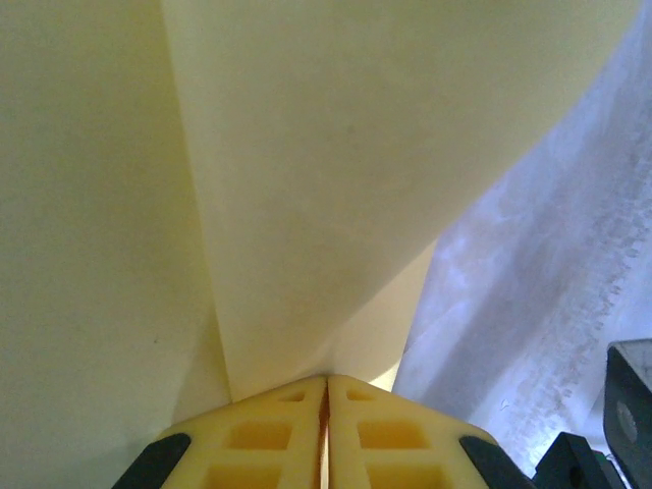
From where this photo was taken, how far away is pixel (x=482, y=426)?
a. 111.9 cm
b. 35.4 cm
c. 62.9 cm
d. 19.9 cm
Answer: d
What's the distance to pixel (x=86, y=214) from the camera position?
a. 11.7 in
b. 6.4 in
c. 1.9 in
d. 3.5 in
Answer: c
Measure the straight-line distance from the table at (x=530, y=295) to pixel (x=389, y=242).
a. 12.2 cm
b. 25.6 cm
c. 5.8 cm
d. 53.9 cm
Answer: a
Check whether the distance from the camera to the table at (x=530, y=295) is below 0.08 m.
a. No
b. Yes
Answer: a
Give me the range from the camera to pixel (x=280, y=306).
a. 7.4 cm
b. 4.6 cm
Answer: a
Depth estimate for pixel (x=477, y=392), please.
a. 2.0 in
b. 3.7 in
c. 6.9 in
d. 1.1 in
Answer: c
